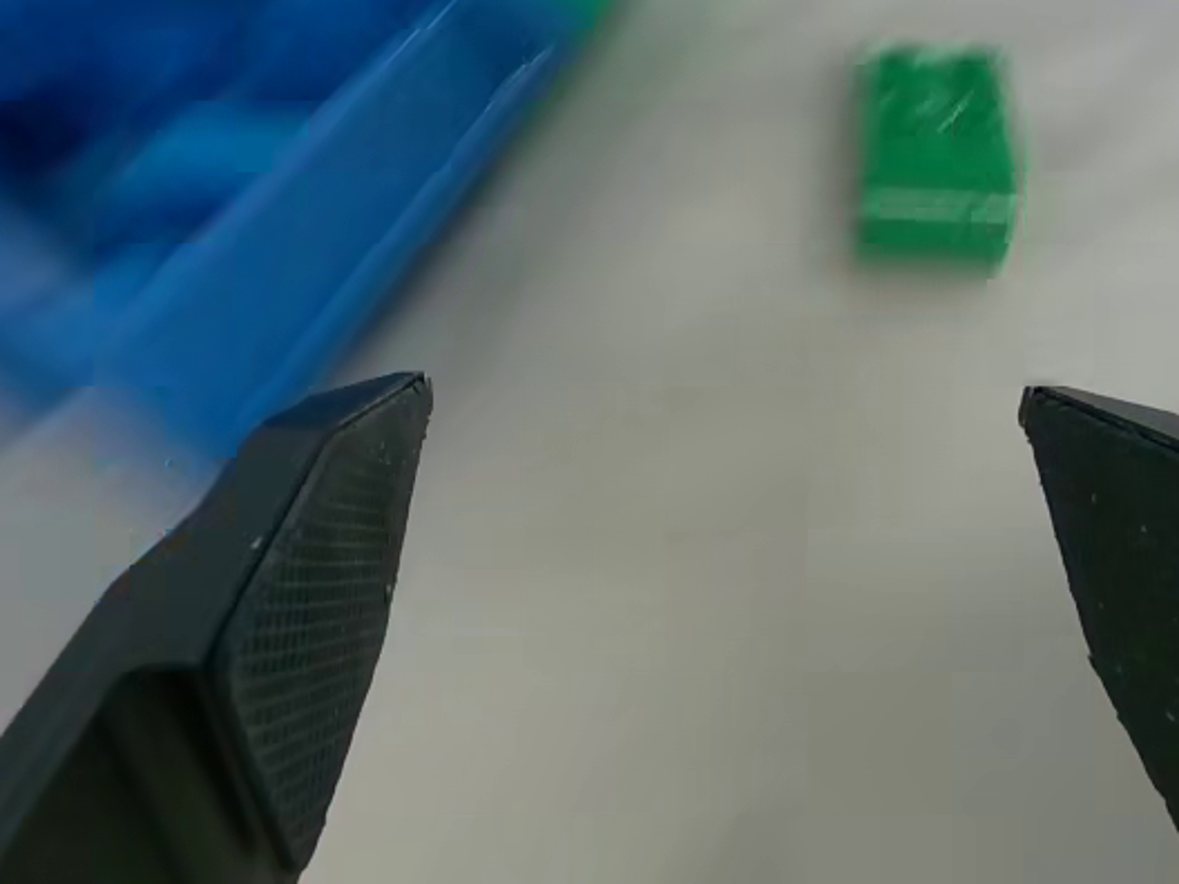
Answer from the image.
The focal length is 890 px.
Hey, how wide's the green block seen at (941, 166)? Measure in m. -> It measures about 0.031 m.
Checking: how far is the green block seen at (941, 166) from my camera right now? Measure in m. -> Somewhere near 0.188 m.
